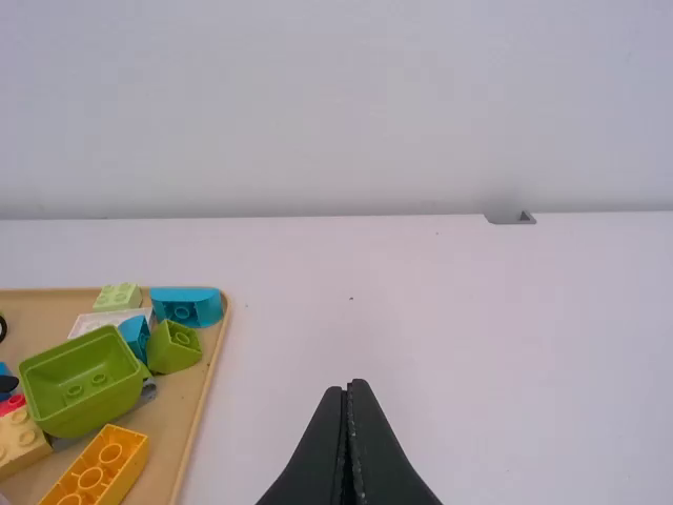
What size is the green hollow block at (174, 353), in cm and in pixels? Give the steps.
True size: about 4.2 cm
Edge pixels: (174, 322), (174, 371)
Size in pixels = 371 - 322 = 49 px
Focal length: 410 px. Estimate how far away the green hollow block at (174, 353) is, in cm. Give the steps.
Distance from the camera = focal length * true size / size in pixels = 410 * 4.2 / 49 = 35.1 cm
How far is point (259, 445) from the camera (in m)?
0.283
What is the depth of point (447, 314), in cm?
39.5
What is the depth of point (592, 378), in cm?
33.2
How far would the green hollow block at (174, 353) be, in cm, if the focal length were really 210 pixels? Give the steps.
Distance from the camera = focal length * true size / size in pixels = 210 * 4.2 / 49 = 18.0 cm
